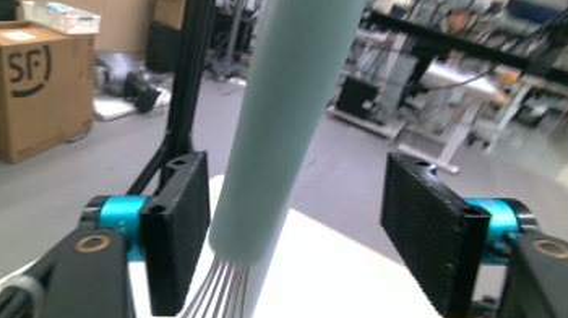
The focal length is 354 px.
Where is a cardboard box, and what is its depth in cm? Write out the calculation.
Position in the image: (16, 81)
Opposite edges: (4, 26), (21, 160)
Span in the image = √((21 − 4)² + (160 − 26)²) = 135 px
Actual span ≈ 57.0 cm
Distance from the camera = focal length × actual span ÷ span in the image = 354 × 57.0 ÷ 135 = 149.5 cm
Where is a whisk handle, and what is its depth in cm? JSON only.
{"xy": [288, 114], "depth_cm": 12.0}
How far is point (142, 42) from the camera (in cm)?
310.9
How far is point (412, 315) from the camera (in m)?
0.533
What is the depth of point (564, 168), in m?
3.959
